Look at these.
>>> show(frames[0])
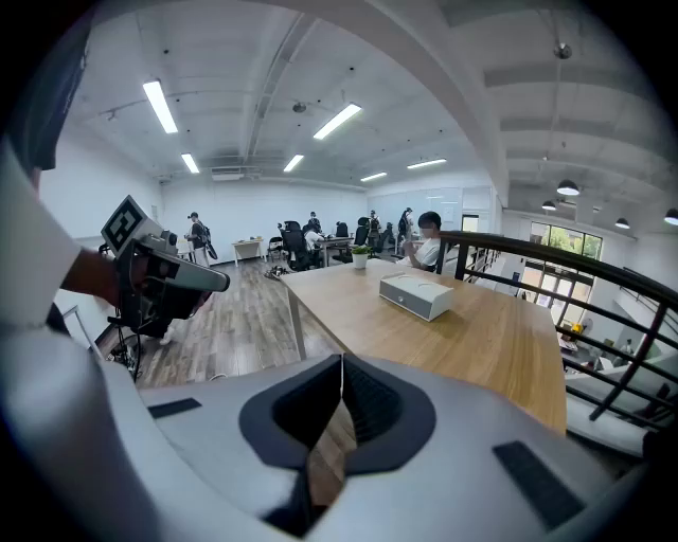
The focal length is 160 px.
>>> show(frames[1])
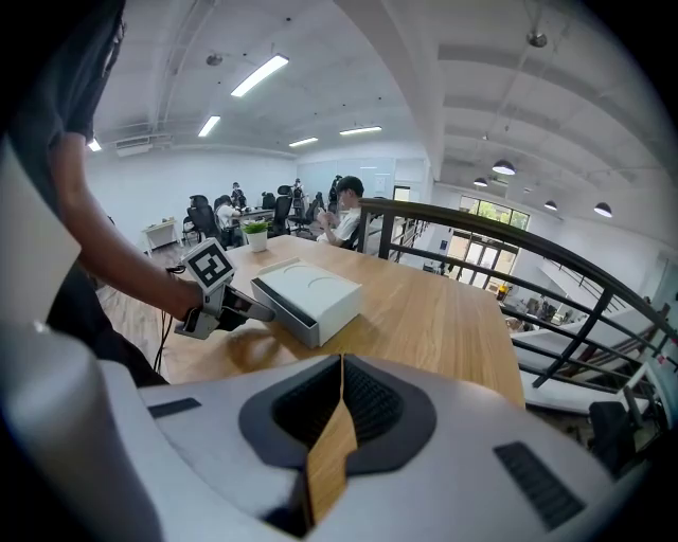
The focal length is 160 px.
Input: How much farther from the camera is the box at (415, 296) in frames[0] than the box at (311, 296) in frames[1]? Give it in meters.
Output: 0.17 metres
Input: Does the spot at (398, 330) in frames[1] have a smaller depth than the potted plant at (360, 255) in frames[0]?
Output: yes
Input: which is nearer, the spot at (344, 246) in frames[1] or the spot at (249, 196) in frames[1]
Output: the spot at (344, 246) in frames[1]
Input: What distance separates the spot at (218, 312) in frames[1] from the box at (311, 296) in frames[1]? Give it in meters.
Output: approx. 0.18 metres
